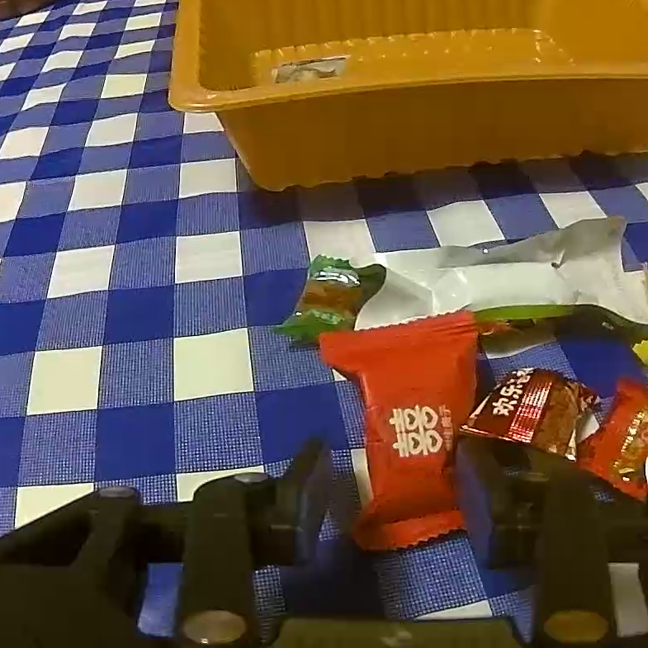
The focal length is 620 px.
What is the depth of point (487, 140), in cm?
27.8
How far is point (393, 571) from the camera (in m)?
0.161
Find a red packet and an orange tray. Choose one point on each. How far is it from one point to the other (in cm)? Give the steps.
Red packet: at (413, 372), depth ~ 16.3 cm
Orange tray: at (340, 78), depth ~ 22.3 cm
Gap in the image plane ~ 10.7 cm
Depth gap = 22.3 - 16.3 = 6.0 cm
Distance = sqrt(gap in the image plane**2 + depth gap**2) = sqrt(10.7**2 + 6.0**2) = 12.3 cm
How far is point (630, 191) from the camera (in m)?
0.290
